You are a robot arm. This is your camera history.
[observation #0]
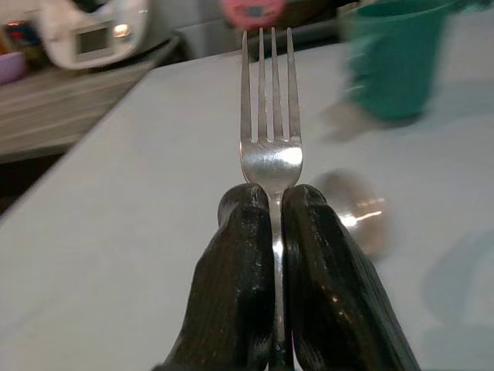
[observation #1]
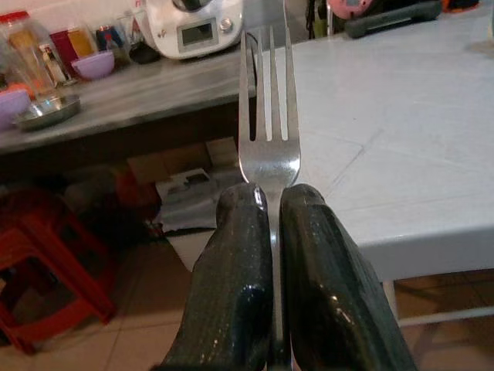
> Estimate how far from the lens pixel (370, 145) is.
31.2 cm
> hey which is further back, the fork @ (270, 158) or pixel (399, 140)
Pixel (399, 140)
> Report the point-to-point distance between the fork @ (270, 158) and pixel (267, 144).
0.7 cm
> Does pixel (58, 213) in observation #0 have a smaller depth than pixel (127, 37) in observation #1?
Yes
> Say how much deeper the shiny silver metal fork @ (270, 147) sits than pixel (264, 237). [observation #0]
4.5 cm
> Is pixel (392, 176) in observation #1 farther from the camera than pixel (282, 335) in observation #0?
Yes
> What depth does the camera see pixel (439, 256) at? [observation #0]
17.1 cm
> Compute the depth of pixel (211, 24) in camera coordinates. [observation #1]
88.7 cm
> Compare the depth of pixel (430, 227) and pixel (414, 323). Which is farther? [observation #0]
Pixel (430, 227)
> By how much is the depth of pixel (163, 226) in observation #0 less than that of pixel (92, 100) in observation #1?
55.8 cm
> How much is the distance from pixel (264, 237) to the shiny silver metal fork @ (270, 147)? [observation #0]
5.1 cm
